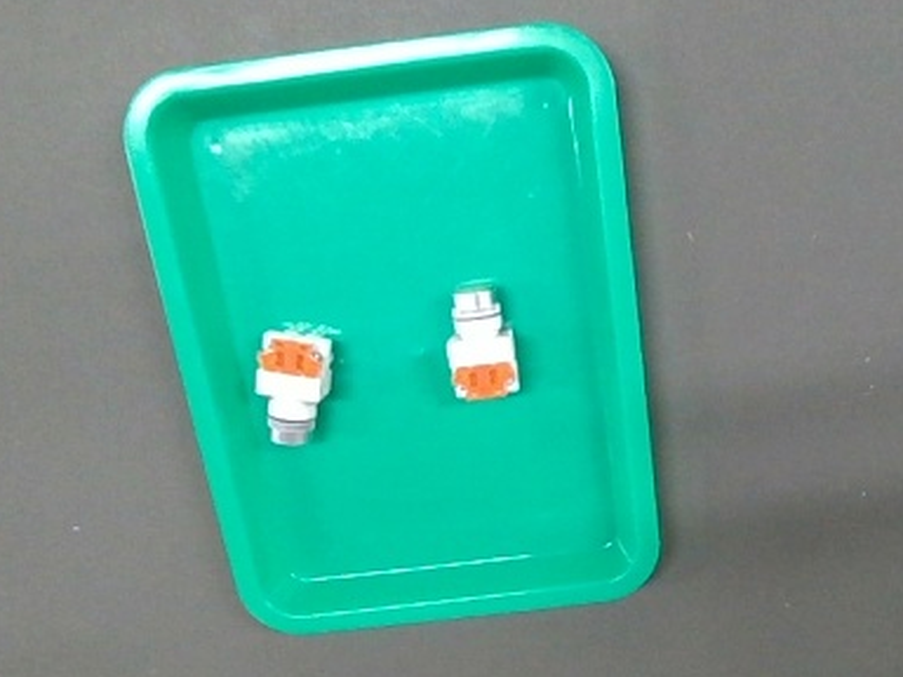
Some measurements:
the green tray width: 264 millimetres
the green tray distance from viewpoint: 522 millimetres
